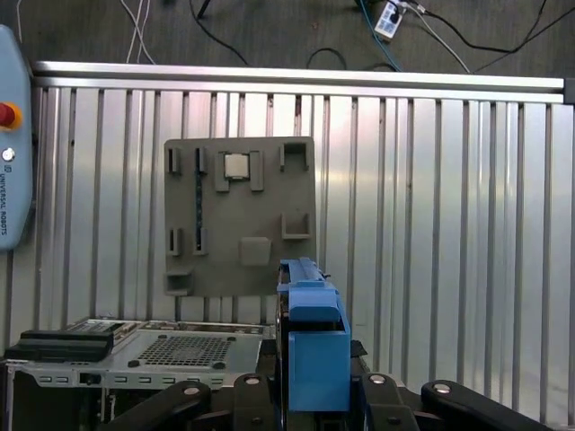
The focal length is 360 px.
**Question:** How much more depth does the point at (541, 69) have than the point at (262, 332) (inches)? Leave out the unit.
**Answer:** 36.2

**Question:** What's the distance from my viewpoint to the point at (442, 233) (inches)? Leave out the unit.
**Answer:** 19.8

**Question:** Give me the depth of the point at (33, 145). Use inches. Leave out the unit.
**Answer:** 19.0

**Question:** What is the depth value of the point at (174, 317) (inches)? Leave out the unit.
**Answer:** 19.5

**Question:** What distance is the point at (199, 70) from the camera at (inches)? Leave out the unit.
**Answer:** 19.9

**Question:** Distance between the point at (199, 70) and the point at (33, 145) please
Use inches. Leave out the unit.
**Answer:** 9.8

